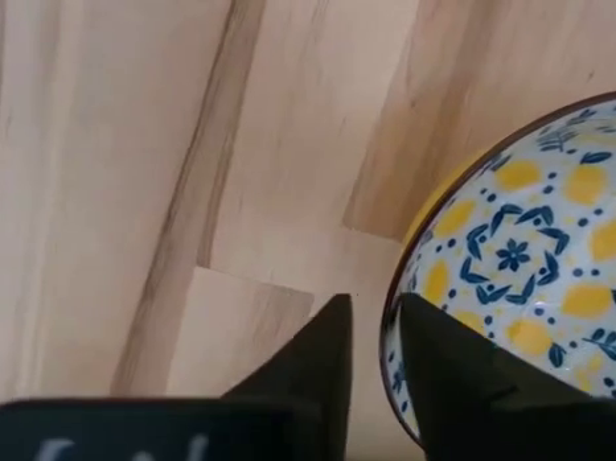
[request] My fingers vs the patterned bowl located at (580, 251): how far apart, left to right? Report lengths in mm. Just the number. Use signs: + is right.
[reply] 68
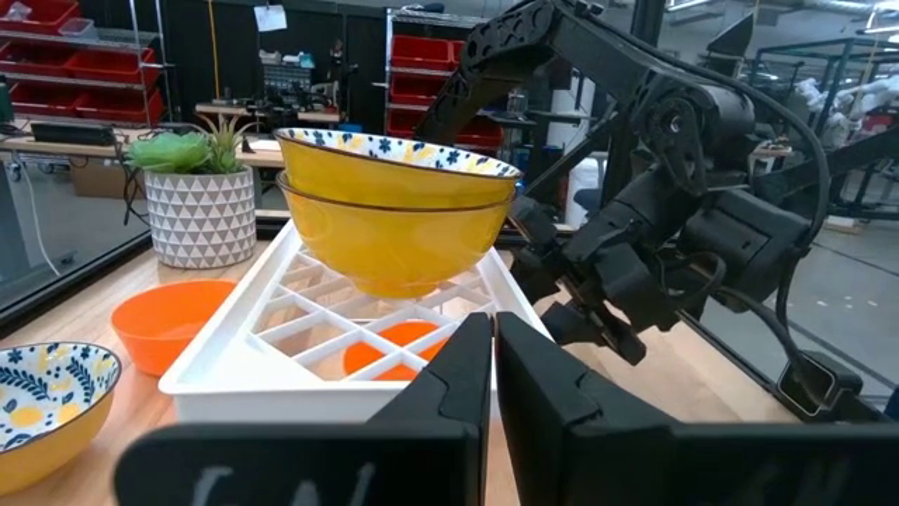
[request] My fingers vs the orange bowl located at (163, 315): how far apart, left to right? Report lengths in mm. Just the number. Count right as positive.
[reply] -290
